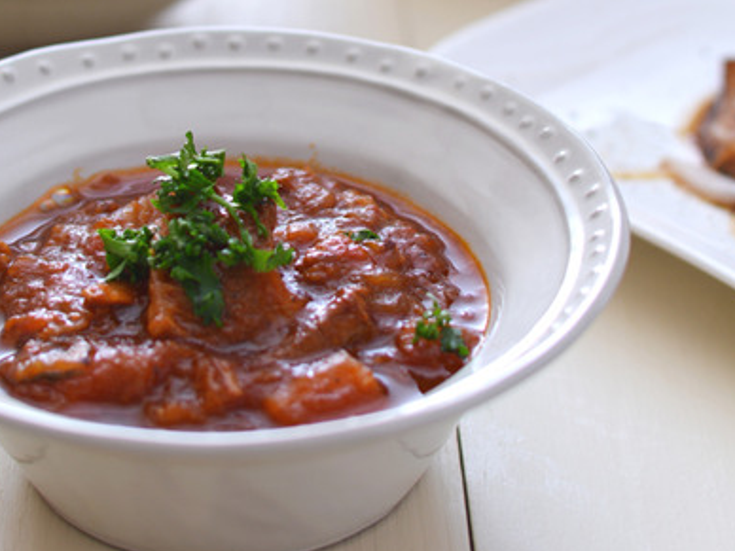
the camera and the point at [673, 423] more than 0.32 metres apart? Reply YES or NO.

YES

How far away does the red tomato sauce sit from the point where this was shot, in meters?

0.407

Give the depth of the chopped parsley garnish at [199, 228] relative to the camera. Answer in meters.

0.409

